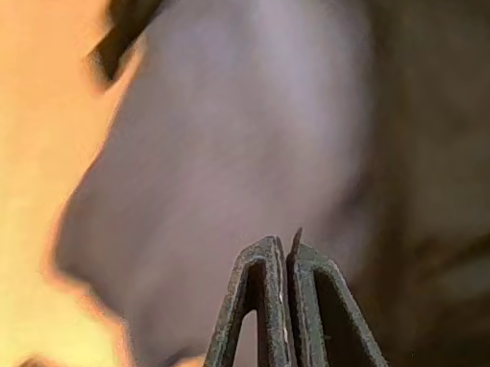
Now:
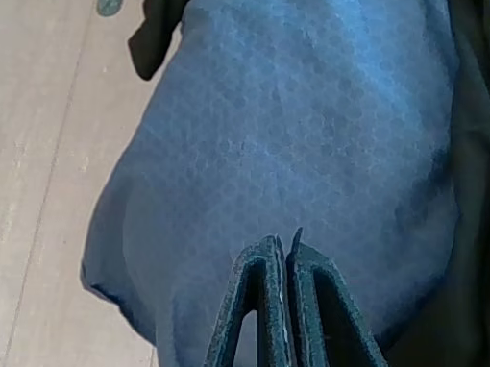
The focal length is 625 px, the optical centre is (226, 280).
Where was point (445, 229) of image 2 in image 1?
[363, 238]
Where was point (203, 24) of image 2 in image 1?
[161, 50]
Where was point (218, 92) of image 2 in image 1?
[176, 115]
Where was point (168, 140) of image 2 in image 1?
[133, 155]
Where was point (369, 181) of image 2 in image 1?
[302, 197]
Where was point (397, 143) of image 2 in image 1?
[325, 166]
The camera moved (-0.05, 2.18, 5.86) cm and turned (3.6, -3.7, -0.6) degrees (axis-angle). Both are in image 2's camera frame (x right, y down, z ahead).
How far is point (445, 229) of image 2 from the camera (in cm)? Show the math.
Same point in image 1: (363, 238)
Lens distortion: small
Without the rotation = (363, 238) rotated by (-3.6, 3.7, 0.6) degrees = (406, 279)
Shift in y = 279 - 229 = 50 px
Pixels from centre = 279 - 280 = -1 px
Depth = (focal length * move down - pixels from centre * move ahead) / shift = (625 * 2.18 - (-1) * 5.86) / 50 = (1362.5 - (-5.86)) / 50 = 1368.36 / 50 = 27.4 cm
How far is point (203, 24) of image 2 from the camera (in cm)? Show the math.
Same point in image 1: (161, 50)
Lens distortion: small
Without the rotation = (161, 50) rotated by (-3.6, 3.7, 0.6) degrees = (205, 94)
Shift in y = 94 - 24 = 70 px
Pixels from centre = 94 - 280 = -186 px
Depth = (focal length * move down - pixels from centre * move ahead) / shift = (625 * 2.18 - (-186) * 5.86) / 70 = (1362.5 - (-1089.96)) / 70 = 2452.46 / 70 = 35.0 cm
